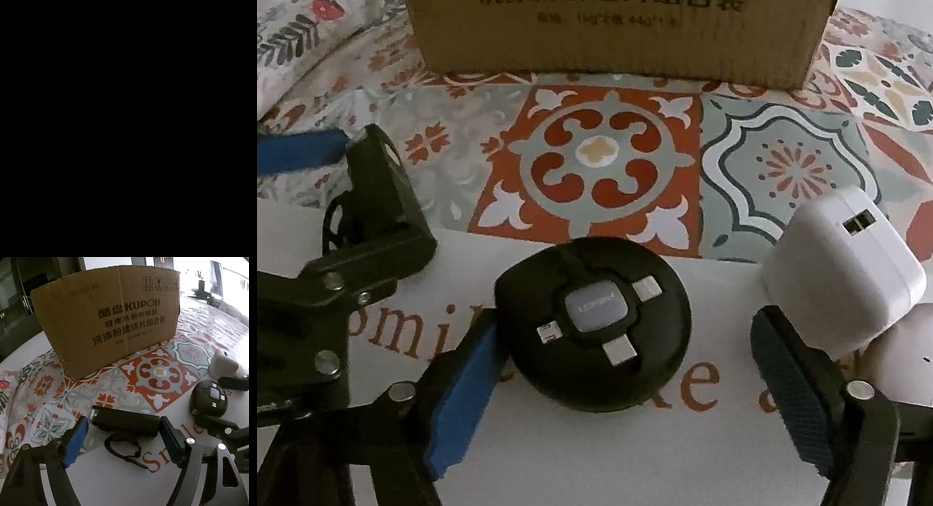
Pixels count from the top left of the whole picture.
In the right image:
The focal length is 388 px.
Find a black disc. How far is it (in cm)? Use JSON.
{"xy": [594, 328], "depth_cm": 9.8}
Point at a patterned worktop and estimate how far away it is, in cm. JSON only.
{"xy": [781, 168], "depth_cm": 16.7}
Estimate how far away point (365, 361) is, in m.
0.11
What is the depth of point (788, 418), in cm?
8.2
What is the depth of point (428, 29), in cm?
18.5
